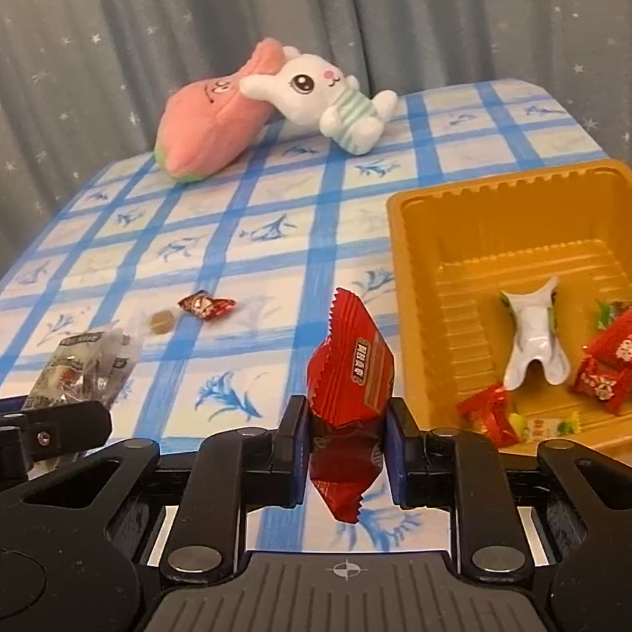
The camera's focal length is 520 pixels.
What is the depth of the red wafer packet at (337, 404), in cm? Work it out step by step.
Physical span ~ 1.9 cm
Opposite edges: (309, 400), (384, 411)
Apparent span = sqrt((384 - 309)**2 + (411 - 400)**2) = 76 px
Depth = focal length * physical span / apparent span = 520 * 1.9 / 76 = 13.0 cm
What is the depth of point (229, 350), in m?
0.429
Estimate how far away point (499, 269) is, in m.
0.429
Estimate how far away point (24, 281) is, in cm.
61.8
